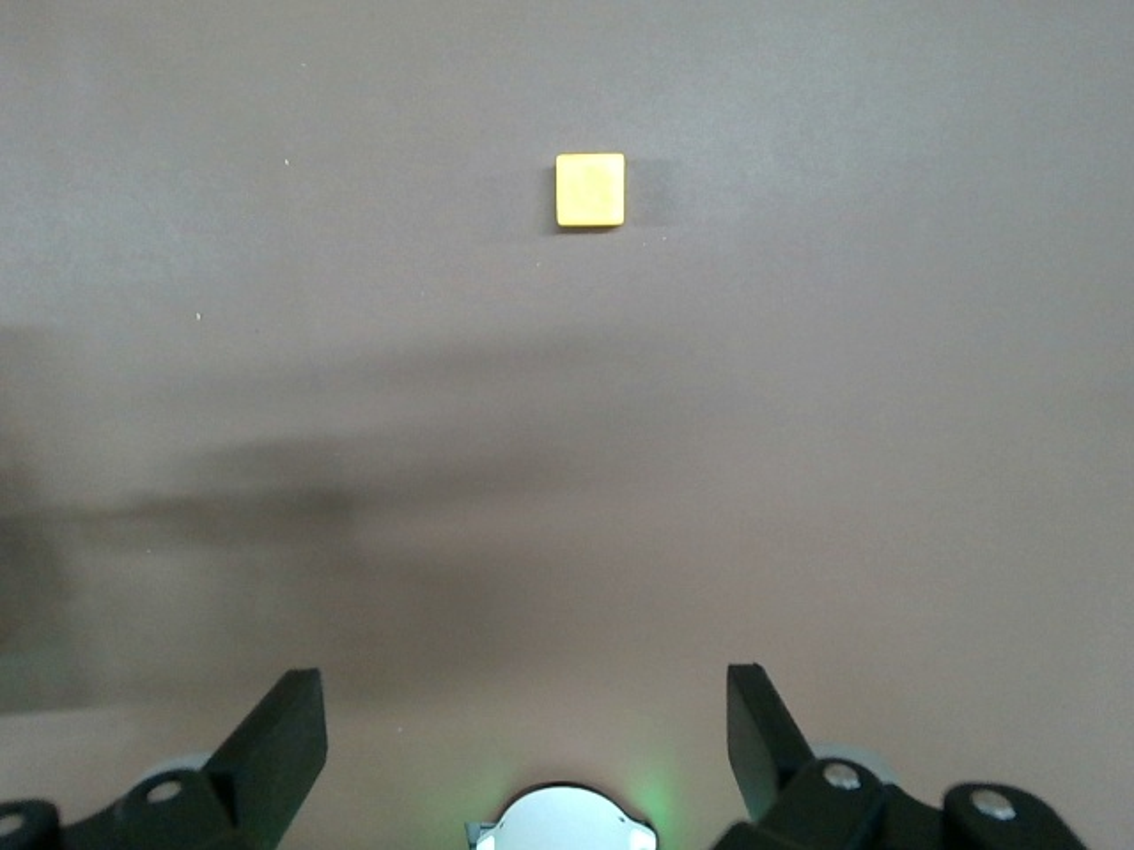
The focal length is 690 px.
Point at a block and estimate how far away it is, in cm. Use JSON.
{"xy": [592, 192], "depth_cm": 50.8}
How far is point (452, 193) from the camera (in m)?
0.55
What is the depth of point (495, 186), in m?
0.55
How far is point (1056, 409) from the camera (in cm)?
57.7
